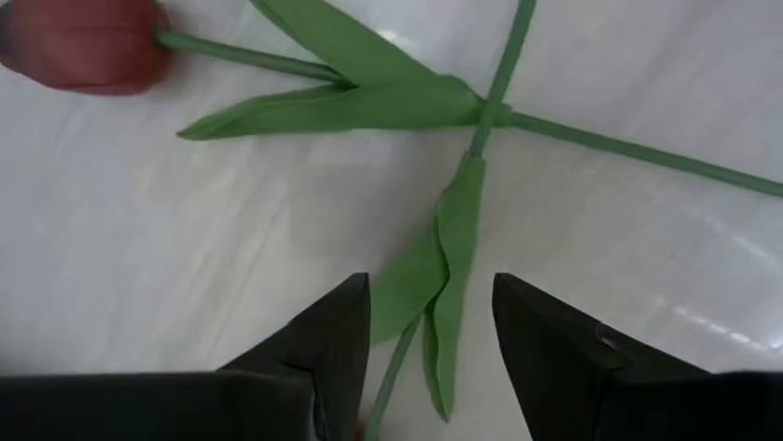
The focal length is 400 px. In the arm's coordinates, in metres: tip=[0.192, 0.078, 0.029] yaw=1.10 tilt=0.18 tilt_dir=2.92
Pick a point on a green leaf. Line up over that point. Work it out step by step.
Green leaf: pixel (387, 105)
Where the gripper would land: (428, 260)
Gap right in the image ≈ -0.013 m
Gap up in the image ≈ 0.053 m
Image right, in the arm's axes = (cos(yaw), sin(yaw)) = (cos(1.10), sin(1.10)) = (0.454, 0.891)
Image up, in the arm's axes = (-sin(yaw), cos(yaw)) = (-0.891, 0.454)
Move = gap right × image right + gap up × image up = -0.013 × (0.454, 0.891) + 0.053 × (-0.891, 0.454) = (-0.053, 0.012) m
New position = tip + move = (0.192, 0.078) + (-0.053, 0.012) = (0.139, 0.090) m
Length of the move = √((-0.053)² + 0.012²) = 0.054 m
Already lined up (within 0.02 m)? 0.054 ≥ 0.02, so no
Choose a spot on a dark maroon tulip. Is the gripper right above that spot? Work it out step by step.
Dark maroon tulip: pixel (77, 43)
Where the gripper would land: (428, 260)
Gap right in the image ≈ -0.101 m
Gap up in the image ≈ 0.070 m
Image right, in the arm's axes = (cos(yaw), sin(yaw)) = (cos(1.10), sin(1.10)) = (0.454, 0.891)
Image up, in the arm's axes = (-sin(yaw), cos(yaw)) = (-0.891, 0.454)
Move = gap right × image right + gap up × image up = -0.101 × (0.454, 0.891) + 0.070 × (-0.891, 0.454) = (-0.108, -0.058) m
New position = tip + move = (0.192, 0.078) + (-0.108, -0.058) = (0.084, 0.020) m
Length of the move = √((-0.108)² + (-0.058)²) = 0.123 m
Lined up (within 0.02 m)? 0.123 ≥ 0.02, so no
